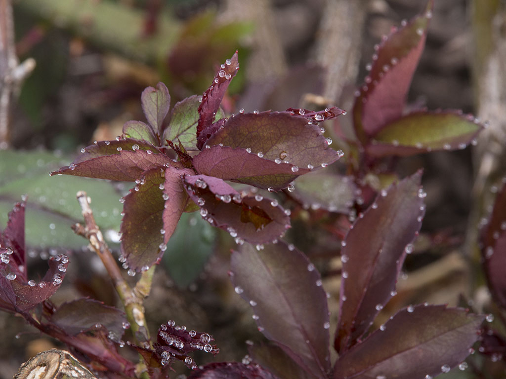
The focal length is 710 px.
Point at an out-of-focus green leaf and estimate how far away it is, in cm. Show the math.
Position in the image: (189, 248)
Edges: (177, 285), (199, 215)
Span in pixels = √((199 − 177)² + (285 − 215)²) = 73 px
Real span ≈ 2.1 cm
Depth = focal length × real span ÷ span in pixels = 710 × 2.1 ÷ 73 = 20.4 cm
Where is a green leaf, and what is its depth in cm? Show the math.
Position in the image: (425, 133)
Edges: (367, 147), (482, 125)
Span in pixels = √((482 − 367)² + (147 − 125)²) = 117 px
Real span ≈ 2.7 cm
Depth = focal length × real span ÷ span in pixels = 710 × 2.7 ÷ 117 = 16.4 cm
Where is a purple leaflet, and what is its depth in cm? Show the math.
Position in the image: (376, 256)
Edges: (338, 352), (419, 171)
Span in pixels = √((419 − 338)² + (352 − 171)²) = 198 px
Real span ≈ 4.0 cm
Depth = focal length × real span ÷ span in pixels = 710 × 4.0 ÷ 198 = 14.3 cm
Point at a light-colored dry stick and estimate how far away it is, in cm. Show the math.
Position in the image: (114, 271)
Edges: (78, 192), (149, 342)
Span in pixels = √((149 − 78)² + (342 − 192)²) = 166 px
Real span ≈ 3.2 cm
Depth = focal length × real span ÷ span in pixels = 710 × 3.2 ÷ 166 = 13.7 cm
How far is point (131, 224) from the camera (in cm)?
12.2
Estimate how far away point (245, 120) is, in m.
0.12
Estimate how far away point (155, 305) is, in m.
0.22
